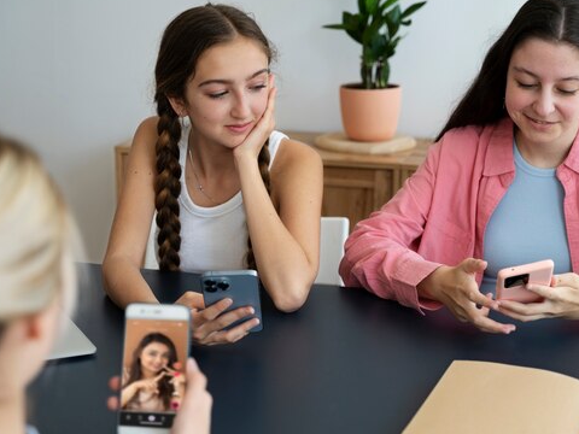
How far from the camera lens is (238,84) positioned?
2.05 m

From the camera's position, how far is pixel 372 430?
138 cm

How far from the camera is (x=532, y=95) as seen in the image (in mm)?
2019

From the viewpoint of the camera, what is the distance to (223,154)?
88.2 inches

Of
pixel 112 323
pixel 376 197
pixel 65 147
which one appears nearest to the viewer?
pixel 112 323

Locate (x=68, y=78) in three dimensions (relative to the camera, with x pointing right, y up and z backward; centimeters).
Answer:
(-88, 55, -394)

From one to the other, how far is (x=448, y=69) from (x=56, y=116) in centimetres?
158

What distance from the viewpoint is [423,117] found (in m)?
3.59

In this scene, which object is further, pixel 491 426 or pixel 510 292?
pixel 510 292

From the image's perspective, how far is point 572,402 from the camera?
142 cm

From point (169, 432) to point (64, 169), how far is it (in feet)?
9.67

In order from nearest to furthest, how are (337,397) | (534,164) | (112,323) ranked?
(337,397), (112,323), (534,164)

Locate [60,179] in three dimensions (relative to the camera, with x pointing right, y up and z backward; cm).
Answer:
(-92, 15, -402)

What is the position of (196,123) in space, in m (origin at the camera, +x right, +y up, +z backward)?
(-0.20, 0.20, -2.12)

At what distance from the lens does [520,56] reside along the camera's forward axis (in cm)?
203

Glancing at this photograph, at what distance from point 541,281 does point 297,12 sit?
6.84 feet

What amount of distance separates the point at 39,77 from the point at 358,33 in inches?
55.5

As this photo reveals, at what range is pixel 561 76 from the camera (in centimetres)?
198

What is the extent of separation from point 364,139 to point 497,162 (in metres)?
1.23

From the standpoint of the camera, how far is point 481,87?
217 cm

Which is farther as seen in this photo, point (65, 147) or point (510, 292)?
point (65, 147)

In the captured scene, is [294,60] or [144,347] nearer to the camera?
[144,347]

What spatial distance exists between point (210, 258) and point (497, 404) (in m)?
0.95
